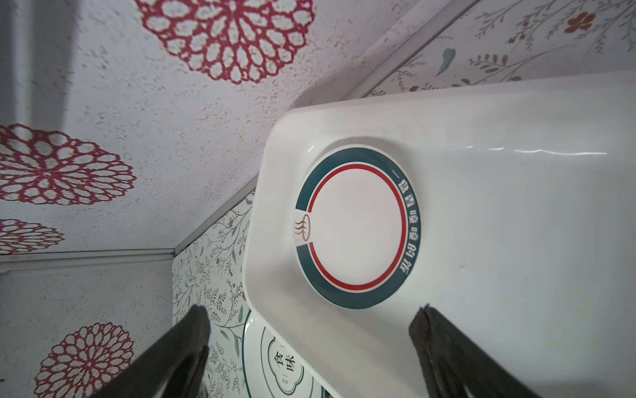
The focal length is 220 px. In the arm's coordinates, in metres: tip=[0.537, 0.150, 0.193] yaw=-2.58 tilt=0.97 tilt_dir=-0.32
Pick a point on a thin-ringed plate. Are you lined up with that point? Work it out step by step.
Thin-ringed plate: at (356, 212)
Spot straight below the gripper: (434, 282)
Error right in the picture ≈ -0.080 m
Error up in the picture ≈ 0.072 m
Picture right, in the arm's axes = (cos(yaw), sin(yaw)) = (cos(-2.58), sin(-2.58)) = (-0.846, -0.533)
Picture up, in the arm's axes = (-sin(yaw), cos(yaw)) = (0.533, -0.846)
Move = error right × picture right + error up × picture up = -0.080 × (-0.846, -0.533) + 0.072 × (0.533, -0.846) = (0.106, -0.018) m
Target = tip + move = (0.537, 0.150) + (0.106, -0.018) = (0.643, 0.132) m
Distance to move = √(0.106² + (-0.018)²) = 0.108 m
Lined up (within 0.02 m)? 0.108 ≥ 0.02, so no
